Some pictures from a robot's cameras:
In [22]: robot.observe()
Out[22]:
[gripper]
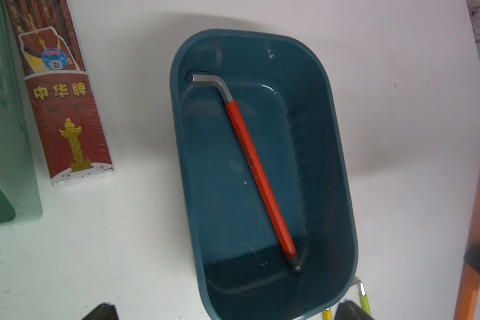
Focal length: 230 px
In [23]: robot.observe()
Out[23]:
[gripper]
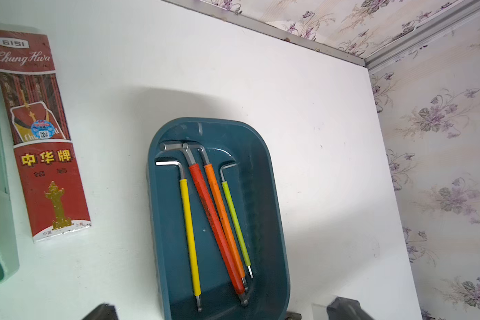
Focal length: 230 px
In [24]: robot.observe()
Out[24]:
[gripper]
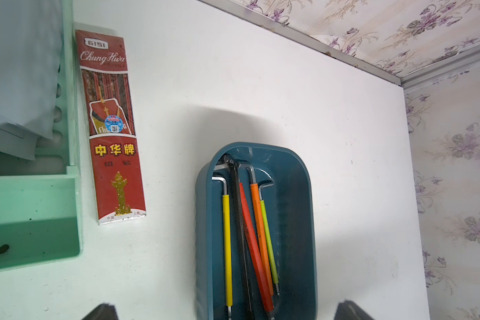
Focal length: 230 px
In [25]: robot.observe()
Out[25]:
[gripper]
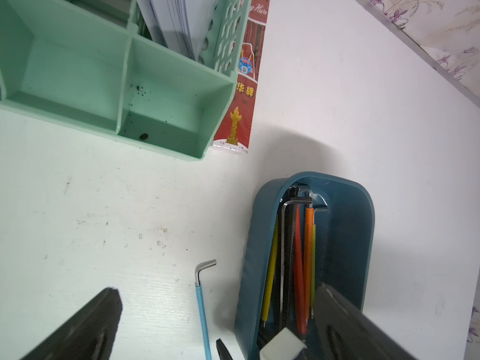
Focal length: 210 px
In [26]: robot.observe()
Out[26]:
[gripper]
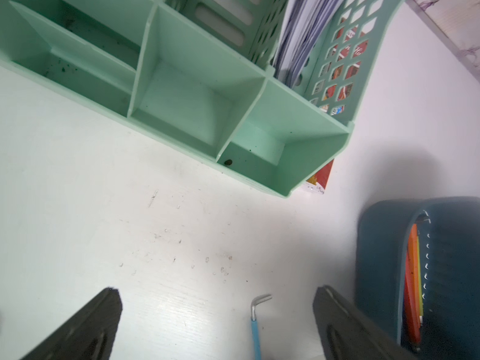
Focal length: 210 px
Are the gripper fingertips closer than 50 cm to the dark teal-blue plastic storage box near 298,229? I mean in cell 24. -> yep
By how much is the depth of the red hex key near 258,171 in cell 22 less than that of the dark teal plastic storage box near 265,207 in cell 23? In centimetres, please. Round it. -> 7
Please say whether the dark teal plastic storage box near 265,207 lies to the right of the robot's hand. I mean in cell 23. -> yep
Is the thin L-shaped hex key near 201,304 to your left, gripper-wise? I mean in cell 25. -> yep
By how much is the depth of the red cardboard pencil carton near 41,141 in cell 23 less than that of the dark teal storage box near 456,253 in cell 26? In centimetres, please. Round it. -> 6
